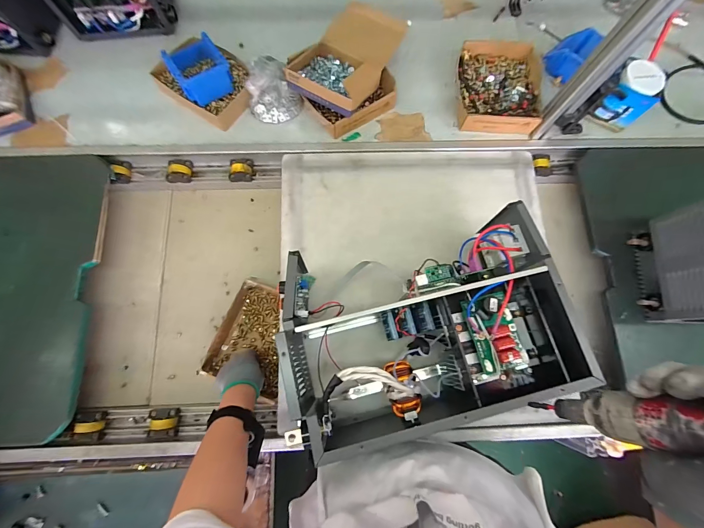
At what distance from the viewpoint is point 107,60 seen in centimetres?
75.6

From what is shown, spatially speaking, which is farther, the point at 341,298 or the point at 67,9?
the point at 67,9

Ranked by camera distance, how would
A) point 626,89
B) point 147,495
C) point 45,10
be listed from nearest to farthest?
1. point 147,495
2. point 626,89
3. point 45,10

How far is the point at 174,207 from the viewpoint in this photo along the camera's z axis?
78.5 cm

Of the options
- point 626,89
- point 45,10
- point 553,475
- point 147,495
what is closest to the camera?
point 147,495

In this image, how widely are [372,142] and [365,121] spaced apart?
0.049 m

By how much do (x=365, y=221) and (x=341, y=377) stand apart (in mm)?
377

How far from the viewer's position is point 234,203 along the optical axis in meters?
0.781

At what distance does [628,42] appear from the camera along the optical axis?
0.518 metres

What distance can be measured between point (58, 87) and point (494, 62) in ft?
3.535

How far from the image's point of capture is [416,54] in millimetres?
824

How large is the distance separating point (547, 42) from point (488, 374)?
37.76 inches

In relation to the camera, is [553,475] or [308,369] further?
[553,475]

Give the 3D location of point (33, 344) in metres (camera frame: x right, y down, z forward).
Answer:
(-0.644, 0.163, 0.635)

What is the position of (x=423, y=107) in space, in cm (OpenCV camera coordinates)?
(17.9, -39.0, 78.6)

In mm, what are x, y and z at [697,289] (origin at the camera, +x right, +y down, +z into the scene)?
(610, 45, 555)

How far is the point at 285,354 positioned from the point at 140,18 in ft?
3.062

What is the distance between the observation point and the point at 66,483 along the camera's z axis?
1.876 feet

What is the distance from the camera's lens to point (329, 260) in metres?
0.697

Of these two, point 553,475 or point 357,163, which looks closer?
point 357,163

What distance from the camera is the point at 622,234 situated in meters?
0.701

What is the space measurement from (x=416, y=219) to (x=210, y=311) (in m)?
0.526

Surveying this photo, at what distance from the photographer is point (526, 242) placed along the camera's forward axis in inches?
21.55
